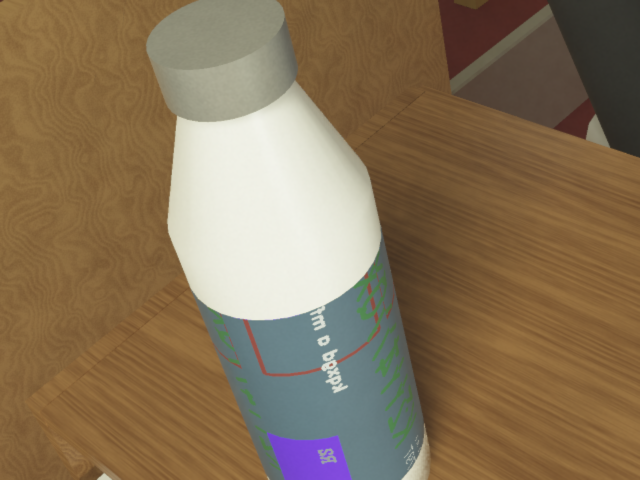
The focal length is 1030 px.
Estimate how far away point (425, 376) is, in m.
0.338
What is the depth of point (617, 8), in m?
0.573
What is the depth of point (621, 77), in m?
0.607
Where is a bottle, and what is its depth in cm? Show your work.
Pixel: (285, 252)
Endpoints: (183, 269), (379, 224)
Size in the image = sqrt((379 - 183)**2 + (269 - 224)**2) = 201 px
True size ~ 4.8 cm
Depth = focal length * true size / size in the image = 1030 * 4.8 / 201 = 24.6 cm
